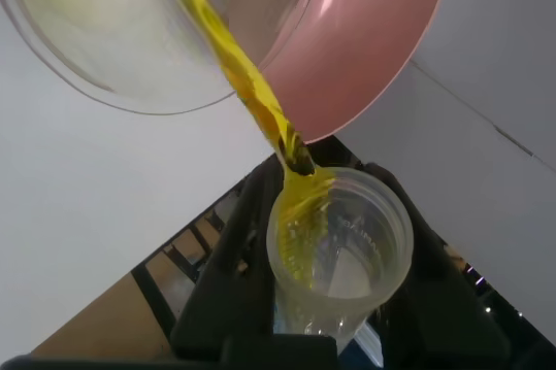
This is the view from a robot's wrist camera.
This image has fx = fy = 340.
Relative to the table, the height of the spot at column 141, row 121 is 0 inches.
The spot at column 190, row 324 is 6 inches above the table.
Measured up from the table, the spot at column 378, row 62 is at 2 inches.
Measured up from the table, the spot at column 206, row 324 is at 7 inches.
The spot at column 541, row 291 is 13 inches above the table.
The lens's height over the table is 7 inches.
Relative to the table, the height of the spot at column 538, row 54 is 5 inches.
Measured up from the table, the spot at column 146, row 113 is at 0 inches.
